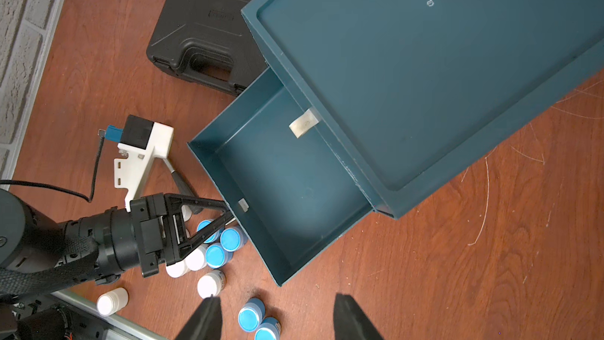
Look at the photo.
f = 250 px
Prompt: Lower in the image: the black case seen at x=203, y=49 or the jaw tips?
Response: In the image, the jaw tips appear lower than the black case seen at x=203, y=49.

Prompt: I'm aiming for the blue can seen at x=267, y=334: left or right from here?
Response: Looks like left.

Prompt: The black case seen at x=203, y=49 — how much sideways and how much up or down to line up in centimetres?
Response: Shift 12.4 centimeters to the left and 7.1 centimeters up.

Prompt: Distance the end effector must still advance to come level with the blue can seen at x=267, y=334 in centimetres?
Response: Estimated 15.9 centimeters.

